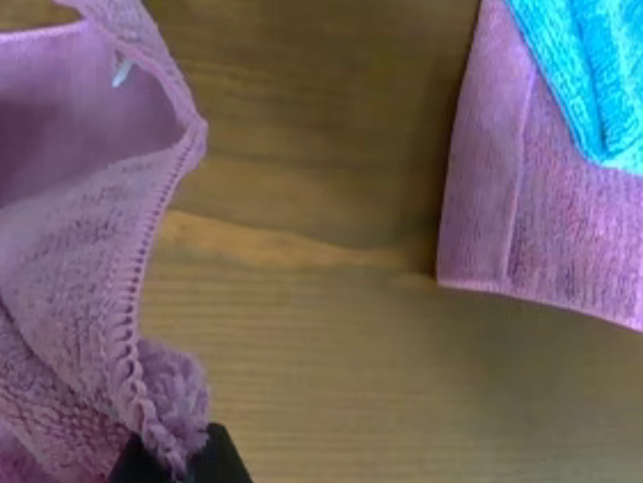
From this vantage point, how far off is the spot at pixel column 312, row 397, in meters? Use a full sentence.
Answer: The spot at pixel column 312, row 397 sits 0.333 m from the camera.
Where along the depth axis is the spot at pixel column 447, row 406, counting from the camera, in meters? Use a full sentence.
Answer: The camera is separated from the spot at pixel column 447, row 406 by 0.365 m.
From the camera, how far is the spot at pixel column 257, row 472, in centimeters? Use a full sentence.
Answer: The camera sees the spot at pixel column 257, row 472 at a depth of 31.8 cm.
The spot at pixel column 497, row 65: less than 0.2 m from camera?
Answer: no
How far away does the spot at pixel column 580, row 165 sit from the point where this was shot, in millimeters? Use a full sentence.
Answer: Seen from the camera, the spot at pixel column 580, row 165 lies at a depth of 401 mm.
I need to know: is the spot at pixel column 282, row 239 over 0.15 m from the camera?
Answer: yes
